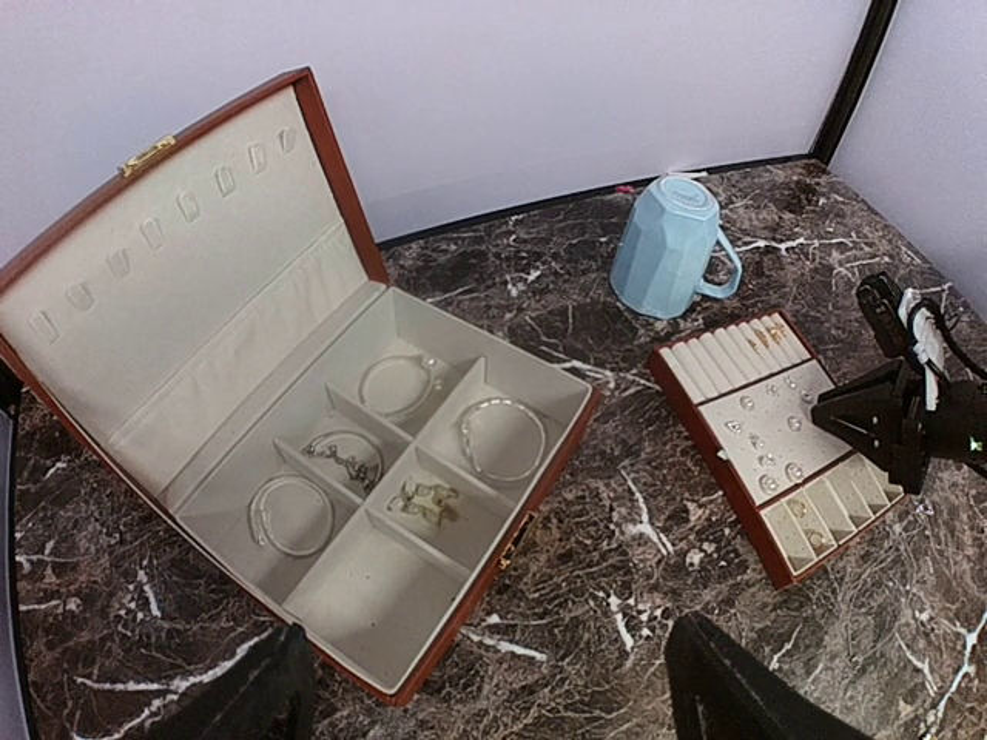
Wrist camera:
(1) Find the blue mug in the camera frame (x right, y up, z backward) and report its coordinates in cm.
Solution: [15.2, 11.1, -39.0]
